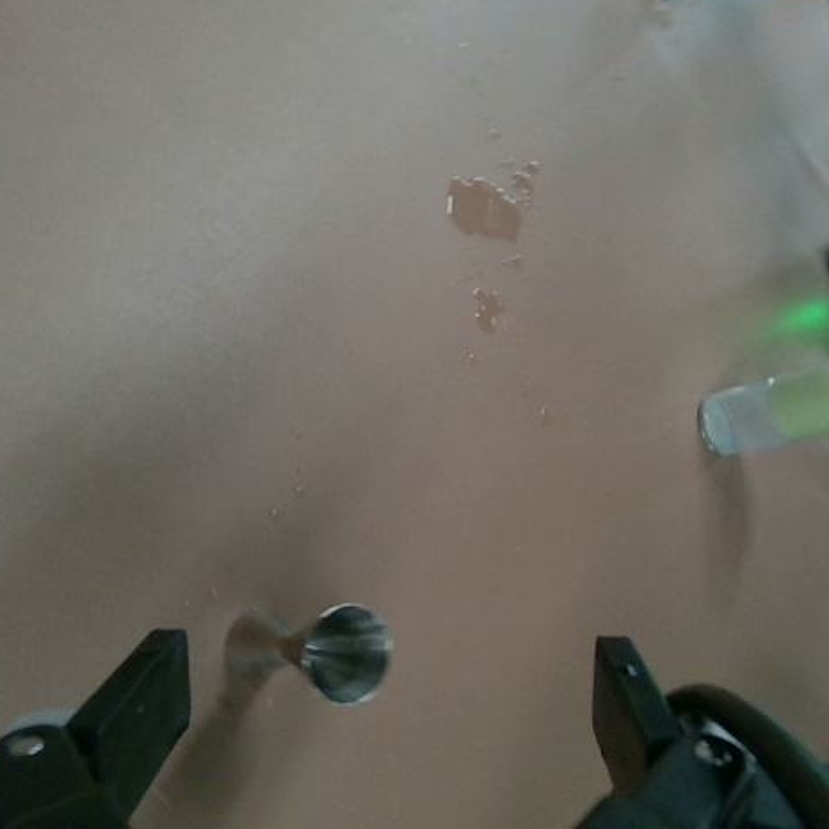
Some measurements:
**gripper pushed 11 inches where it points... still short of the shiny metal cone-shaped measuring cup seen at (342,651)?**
nope

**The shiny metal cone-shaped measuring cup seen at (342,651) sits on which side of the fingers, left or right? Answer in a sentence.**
To grasp the shiny metal cone-shaped measuring cup seen at (342,651), the jaws have to slide left.

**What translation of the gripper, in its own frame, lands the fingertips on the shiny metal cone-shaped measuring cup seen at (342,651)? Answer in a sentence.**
The TCP reaches the shiny metal cone-shaped measuring cup seen at (342,651) after a tool-frame translation of 1.4 inches to the left, 2.9 inches down and 6.7 inches forward.

